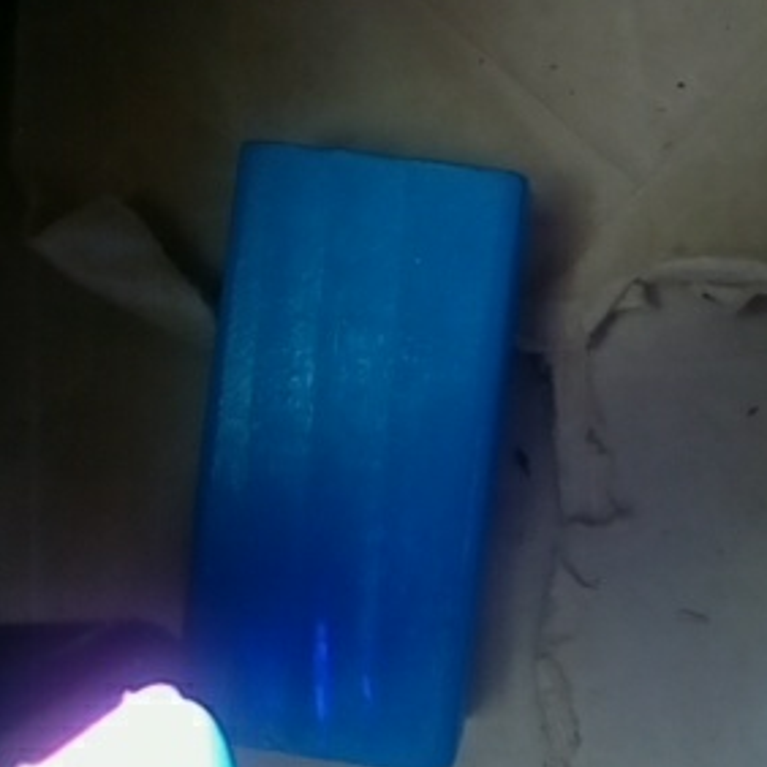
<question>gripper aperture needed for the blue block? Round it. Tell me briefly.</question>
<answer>Close to 0.03 m.</answer>
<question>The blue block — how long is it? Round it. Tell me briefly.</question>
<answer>Roughly 0.06 m.</answer>
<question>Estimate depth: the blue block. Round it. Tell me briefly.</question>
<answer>Roughly 0.10 m from the viewpoint.</answer>
